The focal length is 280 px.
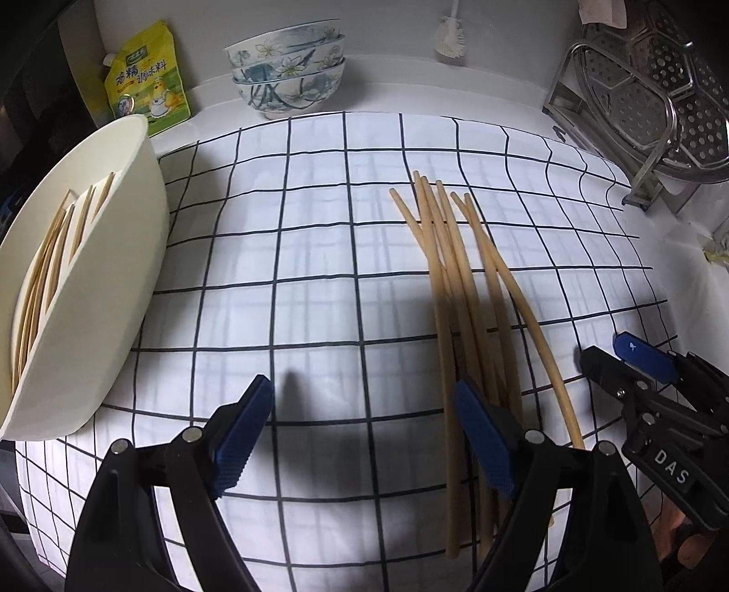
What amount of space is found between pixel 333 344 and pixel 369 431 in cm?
4.8

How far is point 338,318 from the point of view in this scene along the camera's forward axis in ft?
0.487

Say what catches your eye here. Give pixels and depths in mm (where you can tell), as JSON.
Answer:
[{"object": "checked cloth", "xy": [296, 255], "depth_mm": 164}, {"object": "perforated steamer plate", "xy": [638, 100]}, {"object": "cream holder", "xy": [87, 283]}]

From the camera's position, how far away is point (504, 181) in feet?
0.669

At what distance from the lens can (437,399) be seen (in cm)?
13.1

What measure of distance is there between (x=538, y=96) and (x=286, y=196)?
44.3 centimetres

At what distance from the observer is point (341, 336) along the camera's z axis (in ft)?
0.473

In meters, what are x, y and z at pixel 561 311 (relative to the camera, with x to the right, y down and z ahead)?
(0.132, 0.004, 0.154)

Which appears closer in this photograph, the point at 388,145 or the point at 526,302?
the point at 526,302

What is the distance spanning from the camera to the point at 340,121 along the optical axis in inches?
7.80

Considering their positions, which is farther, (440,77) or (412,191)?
(440,77)

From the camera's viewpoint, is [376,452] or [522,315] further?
[522,315]

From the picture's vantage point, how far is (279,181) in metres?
0.192

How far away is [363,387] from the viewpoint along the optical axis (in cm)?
13.4

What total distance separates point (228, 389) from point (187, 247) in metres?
0.107

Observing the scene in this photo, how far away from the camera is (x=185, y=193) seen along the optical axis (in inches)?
7.48

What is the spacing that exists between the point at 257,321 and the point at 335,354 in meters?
0.047

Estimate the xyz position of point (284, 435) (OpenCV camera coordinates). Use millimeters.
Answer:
(-39, 63, 122)
